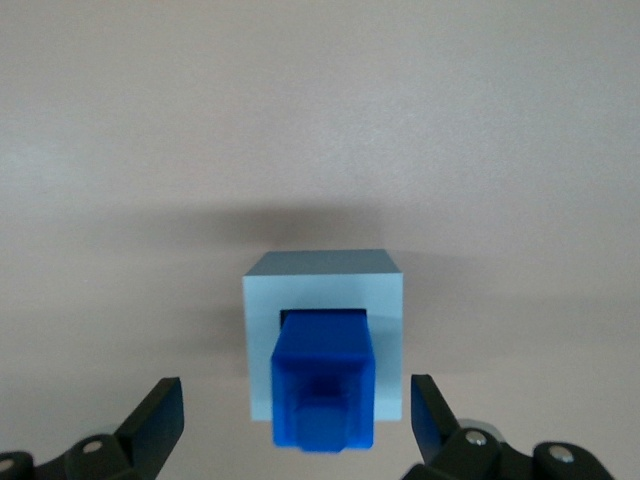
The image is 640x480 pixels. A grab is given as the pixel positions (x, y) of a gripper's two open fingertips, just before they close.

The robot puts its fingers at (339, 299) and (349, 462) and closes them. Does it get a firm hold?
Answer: Yes

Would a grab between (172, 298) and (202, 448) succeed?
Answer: No

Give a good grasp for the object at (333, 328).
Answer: [[246, 382], [405, 365]]

